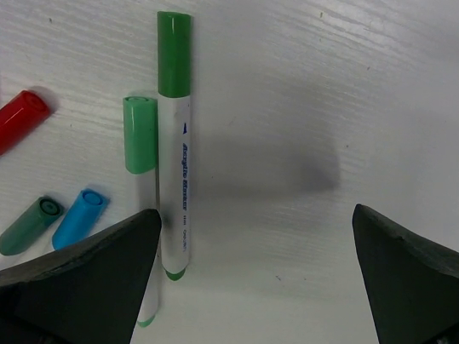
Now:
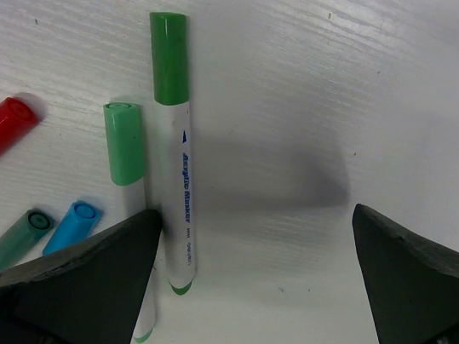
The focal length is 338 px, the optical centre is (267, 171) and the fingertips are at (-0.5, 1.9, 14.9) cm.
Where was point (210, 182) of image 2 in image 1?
[210, 172]
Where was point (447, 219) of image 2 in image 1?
[440, 211]
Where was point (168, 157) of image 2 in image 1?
[169, 147]
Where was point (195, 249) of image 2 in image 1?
[190, 237]
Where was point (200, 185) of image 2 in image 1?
[199, 174]
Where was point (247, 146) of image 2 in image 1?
[244, 138]
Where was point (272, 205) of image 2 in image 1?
[267, 195]
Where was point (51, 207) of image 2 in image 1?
[61, 194]
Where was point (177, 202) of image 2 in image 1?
[176, 190]
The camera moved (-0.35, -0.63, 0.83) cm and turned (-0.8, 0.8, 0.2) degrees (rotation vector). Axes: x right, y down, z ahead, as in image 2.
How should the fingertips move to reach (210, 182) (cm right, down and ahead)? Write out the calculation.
Same point in image 1: (210, 172)
Lens distortion: small
With the camera's turn undone = (210, 172) rotated by (0.8, -0.8, -0.2) degrees = (205, 167)
Disparity in y = 167 − 182 = -15 px
Pixels from centre = 167 − 171 = -4 px
Depth = (focal length × move down − pixels from centre × move ahead) / disparity = (338 × (-0.63) − (-4) × 0.83) / (-15) = (-212.94 − (-3.32)) / (-15) = -209.62 / (-15) = 14.0 cm
Right of the camera = (x − centre x) × depth / focal length = (210 − 267) × 14.0 / 338 = -2.4 cm
Down from the camera = (y − centre y) × depth / focal length = (182 − 171) × 14.0 / 338 = 0.5 cm
Offset = (right, down, depth) − fingertips = (-2.4, 0.5, 14.0) − (-0.5, 1.9, 14.9) = (-1.9, -1.4, -0.9) cm
Between the fingers? maybe
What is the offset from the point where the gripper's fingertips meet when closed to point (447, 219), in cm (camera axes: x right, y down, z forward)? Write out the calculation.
Same point in image 1: (440, 211)
Lens distortion: small
With the camera's turn undone = (440, 211) rotated by (0.8, -0.8, -0.2) degrees = (434, 205)
Disparity in y = 205 − 219 = -14 px
Pixels from centre = 205 − 171 = 34 px
Depth = (focal length × move down − pixels from centre × move ahead) / disparity = (338 × (-0.63) − 34 × 0.83) / (-14) = (-212.94 − 28.22) / (-14) = -241.16 / (-14) = 17.2 cm
Right of the camera ≈ 9.3 cm
Down from the camera ≈ 2.5 cm
Offset = (right, down, depth) − fingertips = (9.3, 2.5, 17.2) − (-0.5, 1.9, 14.9) = (9.8, 0.6, 2.3) cm
Between the fingers? no
